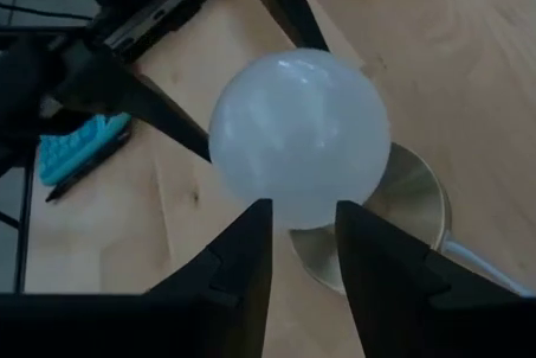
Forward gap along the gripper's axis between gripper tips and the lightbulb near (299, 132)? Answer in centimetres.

Approximately 1.3 cm.

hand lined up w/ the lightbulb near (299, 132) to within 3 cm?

Yes.

